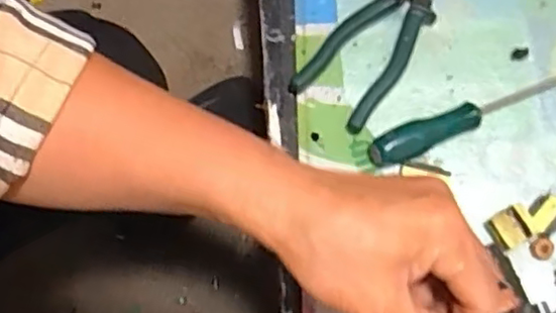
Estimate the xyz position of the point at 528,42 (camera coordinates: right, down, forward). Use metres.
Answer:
(0.222, -0.101, 0.566)

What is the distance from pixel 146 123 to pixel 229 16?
0.61 meters

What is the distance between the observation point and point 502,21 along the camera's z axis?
573 millimetres

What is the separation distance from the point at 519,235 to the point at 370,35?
213 mm

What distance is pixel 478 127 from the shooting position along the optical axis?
54.6cm

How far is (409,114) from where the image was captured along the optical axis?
55.0cm

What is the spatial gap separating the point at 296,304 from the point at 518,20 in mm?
315

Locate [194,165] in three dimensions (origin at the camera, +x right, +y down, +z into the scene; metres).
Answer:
(-0.040, 0.004, 0.314)

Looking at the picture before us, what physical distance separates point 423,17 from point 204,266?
0.41 meters

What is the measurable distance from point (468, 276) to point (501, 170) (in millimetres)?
262

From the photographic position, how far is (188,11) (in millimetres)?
929

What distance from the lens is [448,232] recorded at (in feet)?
0.97

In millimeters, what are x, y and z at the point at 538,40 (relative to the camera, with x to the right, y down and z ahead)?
(231, -103, 565)

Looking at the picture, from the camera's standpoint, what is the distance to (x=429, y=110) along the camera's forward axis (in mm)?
549

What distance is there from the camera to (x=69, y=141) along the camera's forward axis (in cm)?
31.7

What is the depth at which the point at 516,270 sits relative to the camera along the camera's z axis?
1.657 feet

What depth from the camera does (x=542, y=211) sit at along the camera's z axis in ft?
1.68
